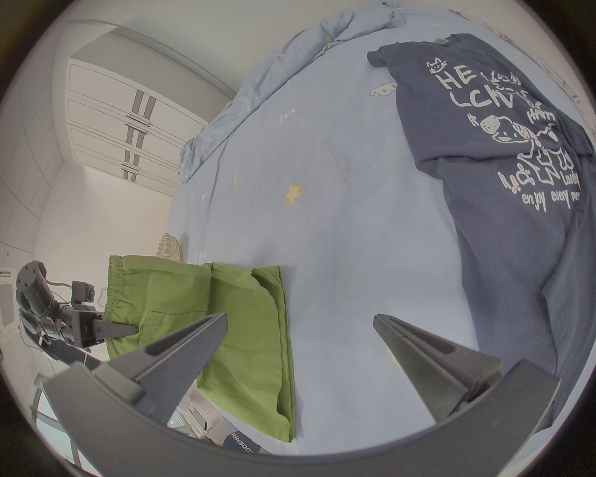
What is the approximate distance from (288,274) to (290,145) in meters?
0.237

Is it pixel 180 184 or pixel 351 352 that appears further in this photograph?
pixel 180 184

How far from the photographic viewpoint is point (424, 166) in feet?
0.428

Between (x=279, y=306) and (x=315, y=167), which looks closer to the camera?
(x=279, y=306)

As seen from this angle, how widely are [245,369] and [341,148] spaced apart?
1.177ft

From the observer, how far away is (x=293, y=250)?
0.705ft

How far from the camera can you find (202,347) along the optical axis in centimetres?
6.0

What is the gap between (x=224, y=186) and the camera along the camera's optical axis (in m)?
0.423

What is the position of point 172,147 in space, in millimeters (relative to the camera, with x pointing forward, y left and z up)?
(1148, 1178, 866)

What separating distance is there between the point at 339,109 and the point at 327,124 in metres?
0.039

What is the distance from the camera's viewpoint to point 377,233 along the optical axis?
15.4cm

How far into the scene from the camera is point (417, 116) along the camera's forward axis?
0.139 metres

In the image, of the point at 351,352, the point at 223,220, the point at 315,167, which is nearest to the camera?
the point at 351,352

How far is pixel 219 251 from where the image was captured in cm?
34.3

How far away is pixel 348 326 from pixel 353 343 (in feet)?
0.063

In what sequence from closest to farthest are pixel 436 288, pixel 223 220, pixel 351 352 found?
pixel 436 288 → pixel 351 352 → pixel 223 220

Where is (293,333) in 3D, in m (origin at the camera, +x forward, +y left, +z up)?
(0.183, 0.004, -0.117)

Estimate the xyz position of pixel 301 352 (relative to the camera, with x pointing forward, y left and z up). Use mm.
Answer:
(168, -6, -137)

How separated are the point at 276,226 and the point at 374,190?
5.86 inches

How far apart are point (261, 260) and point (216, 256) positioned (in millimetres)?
161

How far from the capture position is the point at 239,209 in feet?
1.099

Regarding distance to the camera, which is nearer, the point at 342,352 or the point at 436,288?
the point at 436,288

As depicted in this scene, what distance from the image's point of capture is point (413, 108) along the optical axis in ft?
0.463
